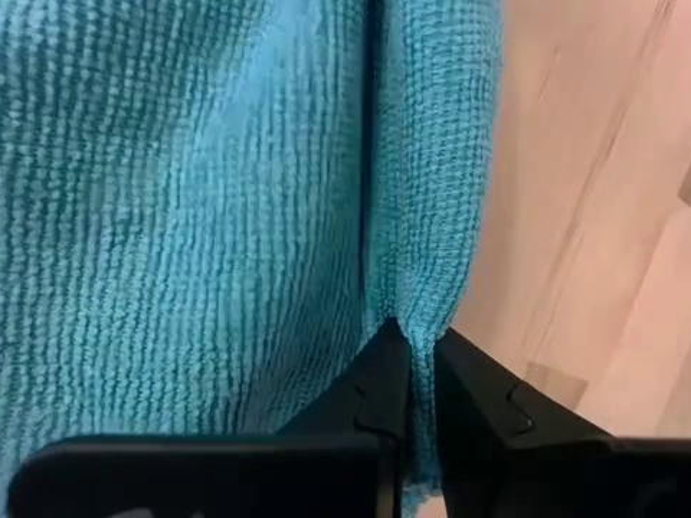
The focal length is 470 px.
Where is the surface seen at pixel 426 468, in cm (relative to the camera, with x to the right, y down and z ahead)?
(1.7, 4.3, 9.5)

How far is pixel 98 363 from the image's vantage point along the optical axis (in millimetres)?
90

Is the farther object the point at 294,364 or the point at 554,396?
the point at 554,396

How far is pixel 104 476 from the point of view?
0.122 feet

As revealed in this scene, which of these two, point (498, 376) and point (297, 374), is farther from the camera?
point (297, 374)

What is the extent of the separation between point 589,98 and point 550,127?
0.02 metres

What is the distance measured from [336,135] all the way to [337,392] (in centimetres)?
5.1

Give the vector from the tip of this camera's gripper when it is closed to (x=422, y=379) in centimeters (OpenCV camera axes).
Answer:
(-0.3, 0.4, -1.5)

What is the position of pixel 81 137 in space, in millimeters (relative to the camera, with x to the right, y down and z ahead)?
(-46, -21, 85)

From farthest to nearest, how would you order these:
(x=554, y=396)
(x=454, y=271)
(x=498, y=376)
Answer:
(x=554, y=396), (x=454, y=271), (x=498, y=376)

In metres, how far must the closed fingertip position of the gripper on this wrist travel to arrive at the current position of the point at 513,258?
0.04

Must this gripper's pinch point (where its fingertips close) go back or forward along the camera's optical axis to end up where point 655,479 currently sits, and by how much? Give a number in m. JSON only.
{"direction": "back", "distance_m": 0.074}

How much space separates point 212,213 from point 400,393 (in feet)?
0.16

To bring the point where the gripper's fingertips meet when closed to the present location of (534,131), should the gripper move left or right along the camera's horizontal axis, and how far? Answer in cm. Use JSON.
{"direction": "right", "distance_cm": 3.1}

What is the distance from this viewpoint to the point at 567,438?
0.181 ft

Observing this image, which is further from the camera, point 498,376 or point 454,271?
point 454,271

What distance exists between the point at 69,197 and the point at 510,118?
0.10 metres

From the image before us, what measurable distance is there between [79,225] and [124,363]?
0.088 ft

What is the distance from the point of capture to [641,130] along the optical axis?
13.5cm

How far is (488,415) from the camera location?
62 millimetres

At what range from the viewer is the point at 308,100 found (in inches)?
3.59

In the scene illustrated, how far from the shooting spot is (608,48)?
0.12 meters

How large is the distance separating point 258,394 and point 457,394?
0.145ft

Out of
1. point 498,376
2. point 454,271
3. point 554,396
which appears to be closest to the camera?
point 498,376

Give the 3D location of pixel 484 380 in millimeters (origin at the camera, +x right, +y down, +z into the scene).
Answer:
(22, 19, 73)

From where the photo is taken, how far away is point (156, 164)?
0.296ft

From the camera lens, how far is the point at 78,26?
3.11 inches
